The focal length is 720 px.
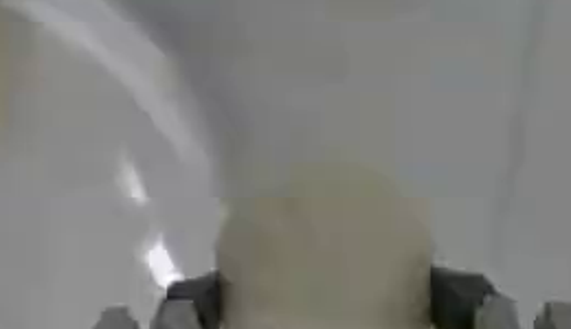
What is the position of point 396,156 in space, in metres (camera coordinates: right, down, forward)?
(0.070, -0.005, 0.452)

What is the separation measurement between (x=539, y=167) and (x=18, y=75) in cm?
34.1

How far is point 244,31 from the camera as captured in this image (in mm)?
406

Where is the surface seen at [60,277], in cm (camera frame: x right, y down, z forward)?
(-11.4, 5.7, 36.9)

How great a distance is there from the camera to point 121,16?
0.358 metres

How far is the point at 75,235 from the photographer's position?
0.371m

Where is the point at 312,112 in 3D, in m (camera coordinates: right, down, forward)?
(0.017, -0.031, 0.427)

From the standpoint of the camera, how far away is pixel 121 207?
1.236 feet

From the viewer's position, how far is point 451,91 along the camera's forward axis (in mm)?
466

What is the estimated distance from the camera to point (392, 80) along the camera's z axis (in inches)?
17.59

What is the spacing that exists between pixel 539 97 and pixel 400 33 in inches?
4.64

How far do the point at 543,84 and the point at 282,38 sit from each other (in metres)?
0.198

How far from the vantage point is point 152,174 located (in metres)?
0.376

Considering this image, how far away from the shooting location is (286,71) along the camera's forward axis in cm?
41.8

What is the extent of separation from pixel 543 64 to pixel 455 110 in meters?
0.080

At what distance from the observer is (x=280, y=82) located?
0.417m

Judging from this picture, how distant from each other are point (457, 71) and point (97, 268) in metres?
0.256

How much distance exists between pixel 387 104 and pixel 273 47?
0.084 meters
